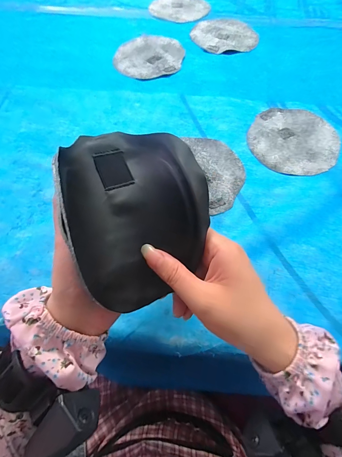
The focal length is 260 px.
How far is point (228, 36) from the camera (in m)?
0.584
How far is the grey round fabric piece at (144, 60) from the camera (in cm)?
55.3
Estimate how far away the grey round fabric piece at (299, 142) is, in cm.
43.6
